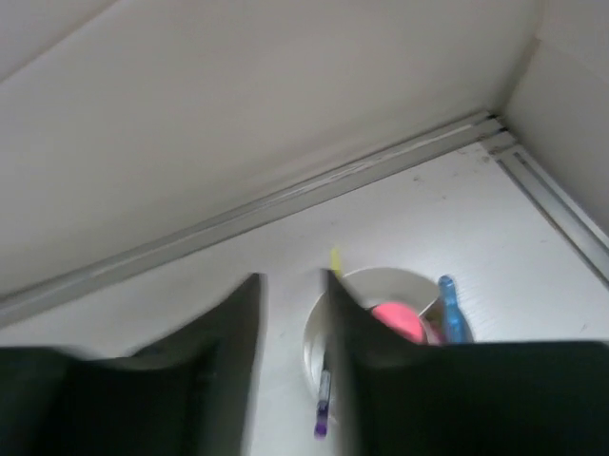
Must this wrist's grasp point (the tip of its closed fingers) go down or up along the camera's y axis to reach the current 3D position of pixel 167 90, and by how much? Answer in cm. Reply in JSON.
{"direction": "up", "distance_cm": 14.7}

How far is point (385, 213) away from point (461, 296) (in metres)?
0.138

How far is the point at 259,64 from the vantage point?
354mm

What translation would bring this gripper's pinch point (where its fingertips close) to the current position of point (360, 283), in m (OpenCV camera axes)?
(0.057, 0.032, 0.214)

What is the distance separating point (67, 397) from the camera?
33 millimetres

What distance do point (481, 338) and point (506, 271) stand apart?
9.0 cm

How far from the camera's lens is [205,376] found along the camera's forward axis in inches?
2.43

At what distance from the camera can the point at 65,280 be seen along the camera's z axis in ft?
1.627

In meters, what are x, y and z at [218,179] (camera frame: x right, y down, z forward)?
(-0.108, -0.064, 0.464)

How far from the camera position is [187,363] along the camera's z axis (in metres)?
0.062

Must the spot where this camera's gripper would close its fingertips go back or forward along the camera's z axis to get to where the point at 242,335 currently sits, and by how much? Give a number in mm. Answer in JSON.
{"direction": "back", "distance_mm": 56}

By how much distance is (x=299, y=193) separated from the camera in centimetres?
52.9

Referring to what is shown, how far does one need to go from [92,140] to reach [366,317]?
1.152 ft

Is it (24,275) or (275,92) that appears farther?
(24,275)

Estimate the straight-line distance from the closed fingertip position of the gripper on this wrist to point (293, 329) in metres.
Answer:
0.294

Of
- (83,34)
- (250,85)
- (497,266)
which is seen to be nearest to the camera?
(83,34)

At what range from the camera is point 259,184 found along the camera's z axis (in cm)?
50.6

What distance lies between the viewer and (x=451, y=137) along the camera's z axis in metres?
0.558

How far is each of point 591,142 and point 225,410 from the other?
535 millimetres

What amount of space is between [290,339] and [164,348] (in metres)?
0.361

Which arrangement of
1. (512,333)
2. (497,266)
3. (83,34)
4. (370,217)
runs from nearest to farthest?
(83,34) < (512,333) < (497,266) < (370,217)

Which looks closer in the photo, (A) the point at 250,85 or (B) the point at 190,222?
(A) the point at 250,85

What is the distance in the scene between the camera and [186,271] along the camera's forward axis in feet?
1.579

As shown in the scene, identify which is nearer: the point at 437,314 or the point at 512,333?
the point at 437,314

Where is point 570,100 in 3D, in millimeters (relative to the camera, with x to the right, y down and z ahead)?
(321, -159, 452)

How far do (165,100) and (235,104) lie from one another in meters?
0.069

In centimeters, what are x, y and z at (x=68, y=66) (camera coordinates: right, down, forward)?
(-18.5, -12.8, 29.0)
